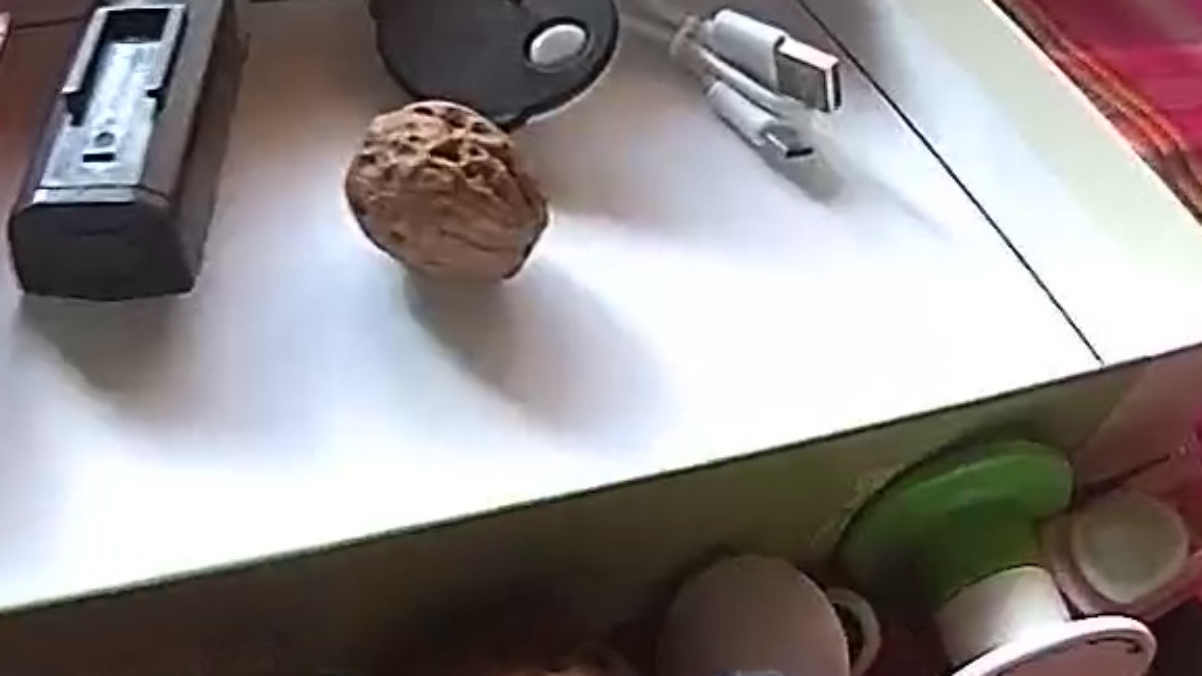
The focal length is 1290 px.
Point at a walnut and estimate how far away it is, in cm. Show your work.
Pixel: (446, 188)
Endpoints: (362, 134), (533, 253)
Span in pixels = sqrt((533 - 362)**2 + (253 - 134)**2) = 208 px
Real span ~ 3.0 cm
Distance from the camera = focal length * real span / span in pixels = 1290 * 3.0 / 208 = 18.6 cm
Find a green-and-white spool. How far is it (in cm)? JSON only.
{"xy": [993, 566], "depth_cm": 15.4}
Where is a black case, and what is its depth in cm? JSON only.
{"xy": [123, 157], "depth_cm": 17.1}
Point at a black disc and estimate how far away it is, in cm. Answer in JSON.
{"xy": [493, 5], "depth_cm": 21.7}
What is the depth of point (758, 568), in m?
0.150
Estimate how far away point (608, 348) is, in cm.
19.4
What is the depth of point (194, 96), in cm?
18.3
